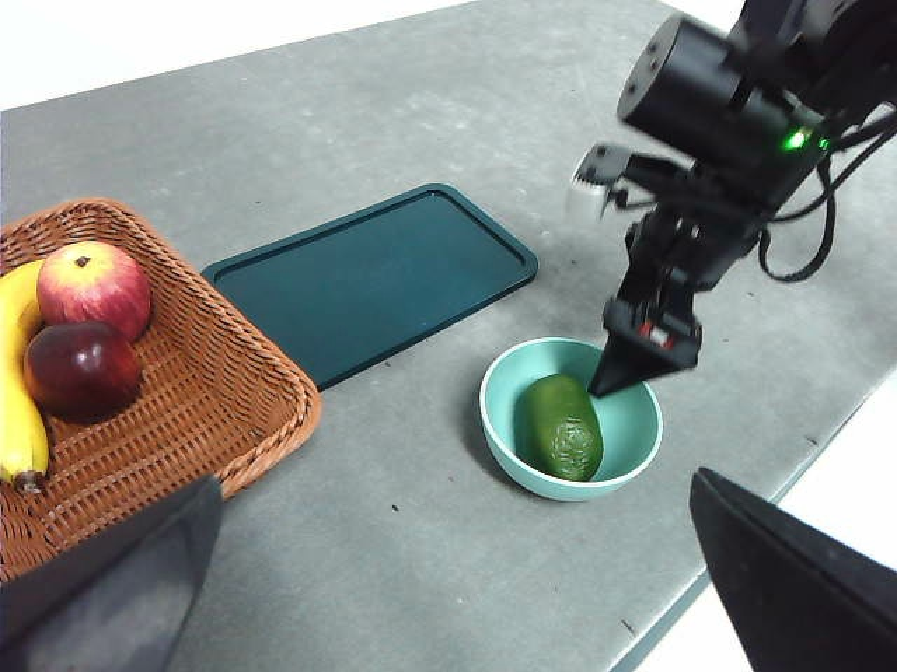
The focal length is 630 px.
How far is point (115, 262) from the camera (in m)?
0.442
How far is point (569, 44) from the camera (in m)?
0.931
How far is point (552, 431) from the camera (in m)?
0.423
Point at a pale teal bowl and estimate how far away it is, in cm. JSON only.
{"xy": [631, 420], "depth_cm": 44.5}
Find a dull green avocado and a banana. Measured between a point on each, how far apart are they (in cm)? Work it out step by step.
Dull green avocado: pixel (558, 433), depth ≈ 42.2 cm
Banana: pixel (23, 434), depth ≈ 38.1 cm
Offset across the image ≈ 32.6 cm
Depth offset = 42.2 - 38.1 = 4.1 cm
Total distance = sqrt(offset across the image^2 + depth offset^2) = sqrt(32.6^2 + 4.1^2) = 32.9 cm
